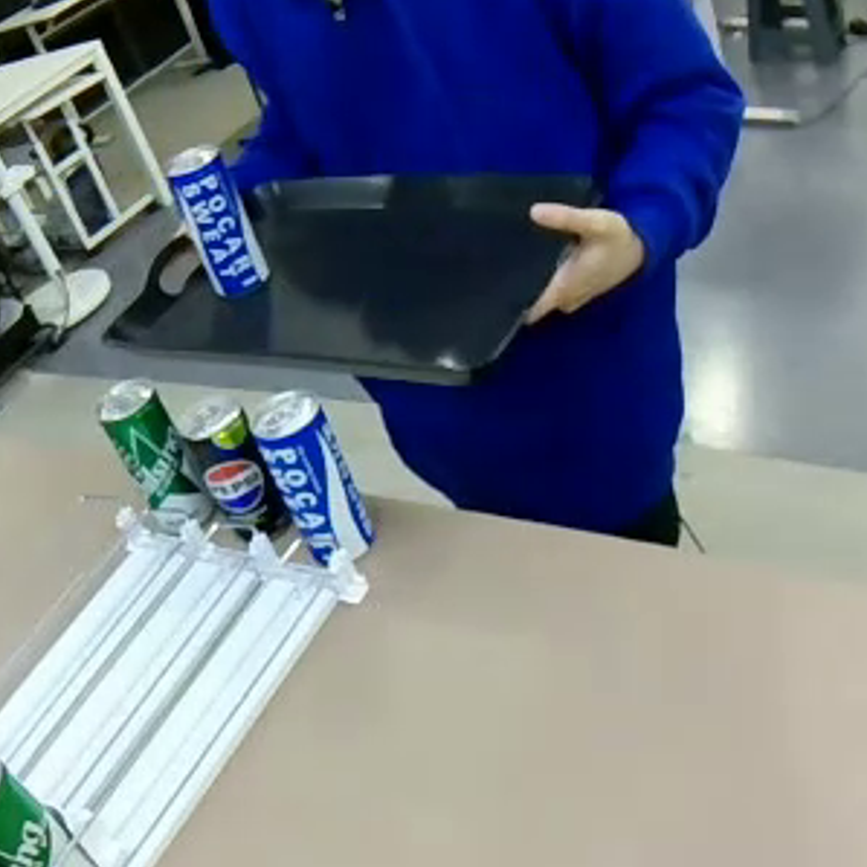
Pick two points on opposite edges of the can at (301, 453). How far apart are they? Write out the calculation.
True size ≈ 12.3 cm
Opposite edges: (276, 395), (343, 549)
Size in pixels = √((343 - 276)² + (549 - 395)²) = 168 px
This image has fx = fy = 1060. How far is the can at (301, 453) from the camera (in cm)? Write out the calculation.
Distance = focal length × true size / size in pixels = 1060 × 12.3 / 168 = 77.6 cm
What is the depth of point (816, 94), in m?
2.972
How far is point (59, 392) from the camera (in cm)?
314.7
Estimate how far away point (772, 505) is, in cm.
186.9
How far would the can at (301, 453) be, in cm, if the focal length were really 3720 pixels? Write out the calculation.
Distance = focal length × true size / size in pixels = 3720 × 12.3 / 168 = 272.4 cm
